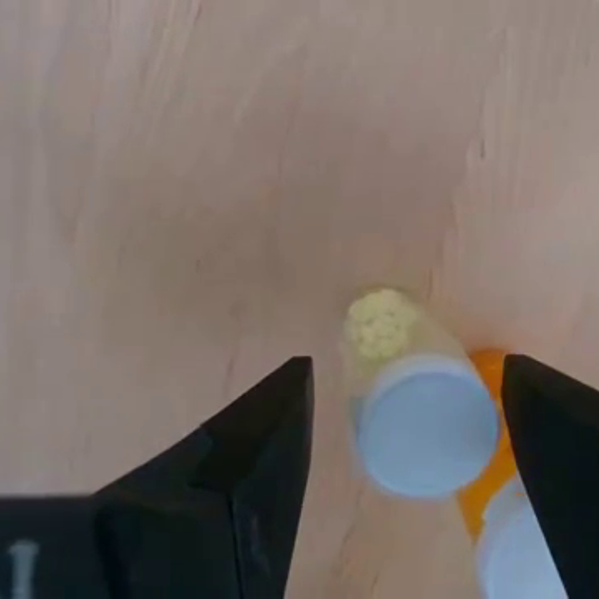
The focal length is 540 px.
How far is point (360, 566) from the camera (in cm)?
18.2
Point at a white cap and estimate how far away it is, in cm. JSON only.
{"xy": [428, 423], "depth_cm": 10.2}
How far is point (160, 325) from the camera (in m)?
0.152
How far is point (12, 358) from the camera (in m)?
0.149
